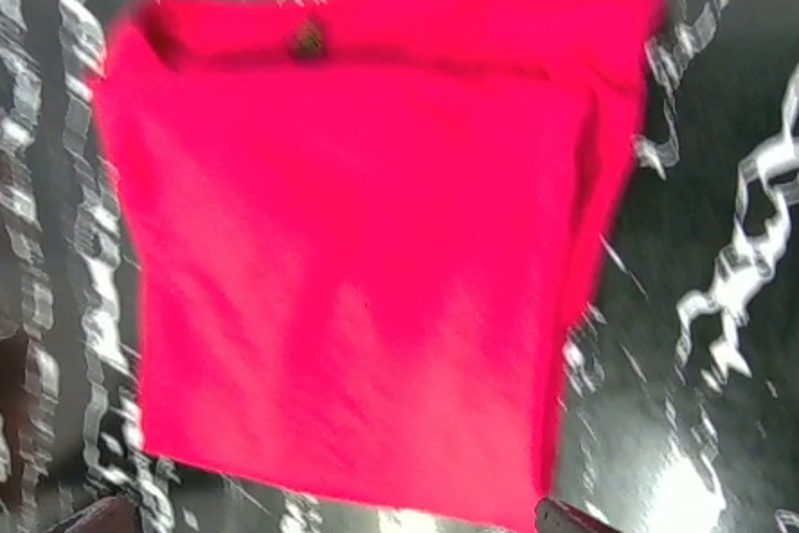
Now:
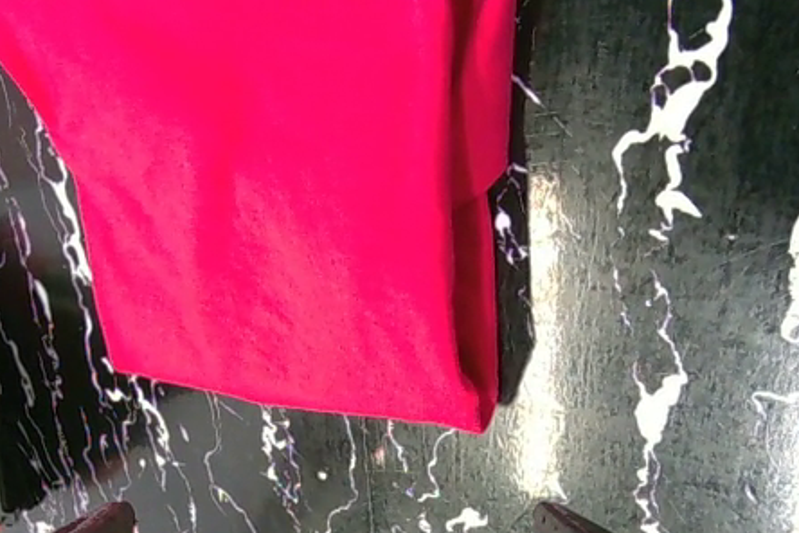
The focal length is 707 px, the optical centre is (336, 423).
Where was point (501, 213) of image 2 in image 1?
[573, 347]
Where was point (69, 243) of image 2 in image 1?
[92, 318]
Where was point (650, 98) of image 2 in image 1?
[718, 276]
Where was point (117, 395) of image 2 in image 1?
[116, 475]
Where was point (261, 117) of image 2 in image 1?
[380, 240]
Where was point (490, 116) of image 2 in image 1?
[586, 270]
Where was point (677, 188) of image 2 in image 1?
[733, 348]
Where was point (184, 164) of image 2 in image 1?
[293, 269]
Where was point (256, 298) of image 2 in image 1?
[337, 396]
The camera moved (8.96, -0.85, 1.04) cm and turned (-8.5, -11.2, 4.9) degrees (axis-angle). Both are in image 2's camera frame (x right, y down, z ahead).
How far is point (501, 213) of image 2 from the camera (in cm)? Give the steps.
Match in image 1: (573, 347)
Lens distortion: small
Corrected for the turn = (573, 347) rotated by (8.5, 11.2, -4.9) degrees = (737, 197)
Parallax in x = 737 - 501 = 236 px
Pixels from centre = 737 - 336 = 401 px
Depth = (focal length * move right - pixels from centre * move ahead) / parallax = (707 * 8.96 - 401 * 1.04) / 236 = (6334.72 - 417.04) / 236 = 5917.68 / 236 = 25.1 cm
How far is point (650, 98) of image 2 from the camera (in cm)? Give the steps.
Match in image 1: (718, 276)
Lens distortion: small
Corrected for the turn = (718, 276) rotated by (8.5, 11.2, -4.9) degrees = (925, 86)
Parallax in x = 925 - 650 = 275 px
Pixels from centre = 925 - 336 = 589 px
Depth = (focal length * move right - pixels from centre * move ahead) / parallax = (707 * 8.96 - 589 * 1.04) / 275 = (6334.72 - 612.56) / 275 = 5722.16 / 275 = 20.8 cm
